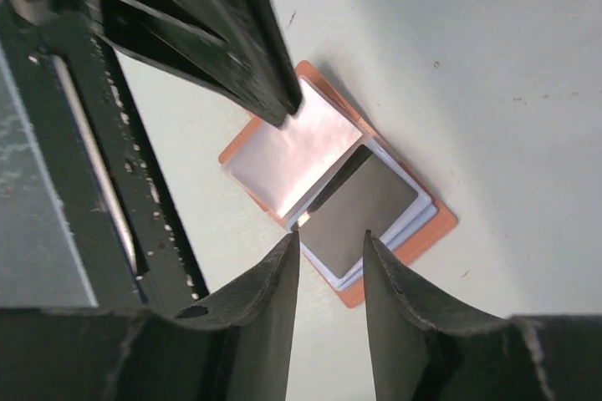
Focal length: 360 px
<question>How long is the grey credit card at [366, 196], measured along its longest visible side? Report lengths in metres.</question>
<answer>About 0.083 metres.</answer>
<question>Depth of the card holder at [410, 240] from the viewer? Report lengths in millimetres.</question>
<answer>Somewhere near 254 millimetres.</answer>
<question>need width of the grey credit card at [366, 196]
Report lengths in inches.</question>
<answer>Something like 2.0 inches.</answer>
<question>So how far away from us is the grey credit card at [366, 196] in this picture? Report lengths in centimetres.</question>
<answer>About 25.2 centimetres from the camera.</answer>
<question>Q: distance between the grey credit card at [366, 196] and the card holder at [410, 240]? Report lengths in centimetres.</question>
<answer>Roughly 4.4 centimetres in a straight line.</answer>
